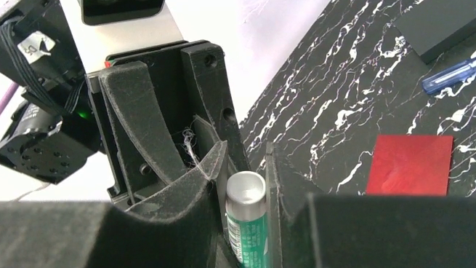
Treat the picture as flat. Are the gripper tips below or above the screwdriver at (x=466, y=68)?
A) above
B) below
B)

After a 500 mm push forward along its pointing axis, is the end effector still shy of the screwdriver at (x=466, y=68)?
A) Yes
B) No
B)

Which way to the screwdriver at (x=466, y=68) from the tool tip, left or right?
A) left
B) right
B)

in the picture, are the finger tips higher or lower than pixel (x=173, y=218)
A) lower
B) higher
B)

